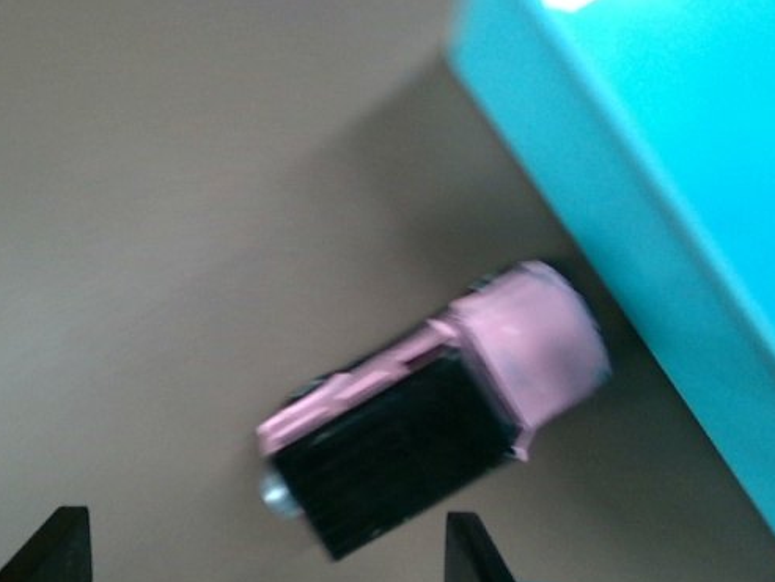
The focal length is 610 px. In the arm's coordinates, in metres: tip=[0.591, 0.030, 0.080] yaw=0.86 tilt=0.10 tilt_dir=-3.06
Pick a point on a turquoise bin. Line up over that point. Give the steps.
Turquoise bin: pixel (650, 95)
Spot straight below the gripper: (288, 475)
Offset right in the picture ≈ 0.138 m
Offset up in the picture ≈ 0.135 m
Picture right, in the arm's axes = (cos(yaw), sin(yaw)) = (cos(0.86), sin(0.86)) = (0.652, 0.758)
Picture up, in the arm's axes = (-sin(yaw), cos(yaw)) = (-0.758, 0.652)
Move = offset right × picture right + offset up × picture up = 0.138 × (0.652, 0.758) + 0.135 × (-0.758, 0.652) = (-0.012, 0.193) m
New position = tip + move = (0.591, 0.030) + (-0.012, 0.193) = (0.579, 0.223) m
Distance to move = √((-0.012)² + 0.193²) = 0.193 m
Lined up before the move (within 0.02 m)? 0.193 ≥ 0.02, so no
